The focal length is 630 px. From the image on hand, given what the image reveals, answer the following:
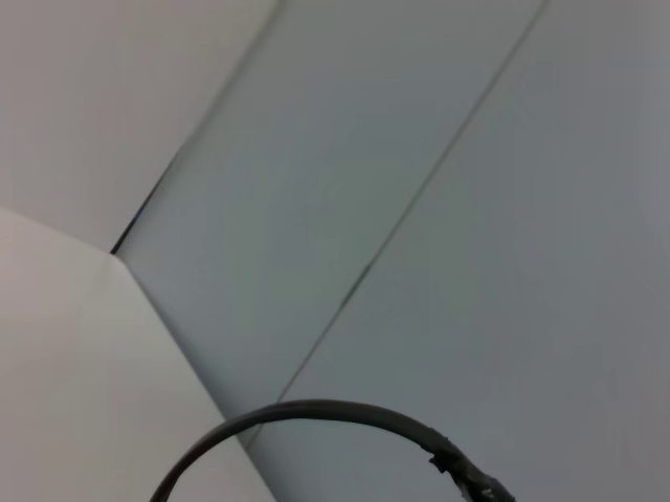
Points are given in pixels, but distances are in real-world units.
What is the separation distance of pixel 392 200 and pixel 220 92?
0.34 metres

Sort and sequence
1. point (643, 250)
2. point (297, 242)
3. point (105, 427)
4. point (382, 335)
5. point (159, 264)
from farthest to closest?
point (159, 264), point (297, 242), point (382, 335), point (105, 427), point (643, 250)

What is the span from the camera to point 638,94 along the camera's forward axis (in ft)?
1.47

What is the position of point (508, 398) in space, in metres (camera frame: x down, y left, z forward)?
(0.100, -0.113, 0.434)

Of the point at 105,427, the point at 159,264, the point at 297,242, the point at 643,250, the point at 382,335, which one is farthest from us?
the point at 159,264

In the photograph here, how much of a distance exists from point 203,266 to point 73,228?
7.58 inches

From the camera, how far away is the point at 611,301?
41.0cm

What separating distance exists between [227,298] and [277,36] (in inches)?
12.93

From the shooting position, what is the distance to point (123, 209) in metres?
0.81

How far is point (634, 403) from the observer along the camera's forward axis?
380 millimetres

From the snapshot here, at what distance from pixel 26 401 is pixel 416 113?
0.39 m

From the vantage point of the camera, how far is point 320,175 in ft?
2.10

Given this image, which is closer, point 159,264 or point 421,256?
point 421,256

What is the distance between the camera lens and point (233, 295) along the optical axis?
0.67 metres

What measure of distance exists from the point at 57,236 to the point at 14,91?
0.17m

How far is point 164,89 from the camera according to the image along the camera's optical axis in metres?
0.76

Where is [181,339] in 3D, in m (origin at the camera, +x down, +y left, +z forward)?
(0.096, 0.176, 0.698)

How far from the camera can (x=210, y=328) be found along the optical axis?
2.201 ft

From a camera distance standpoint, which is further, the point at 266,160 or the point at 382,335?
the point at 266,160

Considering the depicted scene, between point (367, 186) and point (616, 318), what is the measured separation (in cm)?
26.0

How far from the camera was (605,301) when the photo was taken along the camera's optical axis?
41.3 centimetres

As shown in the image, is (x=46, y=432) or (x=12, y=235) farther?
(x=12, y=235)

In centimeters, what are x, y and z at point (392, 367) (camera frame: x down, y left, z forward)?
(9.2, -4.0, 50.7)
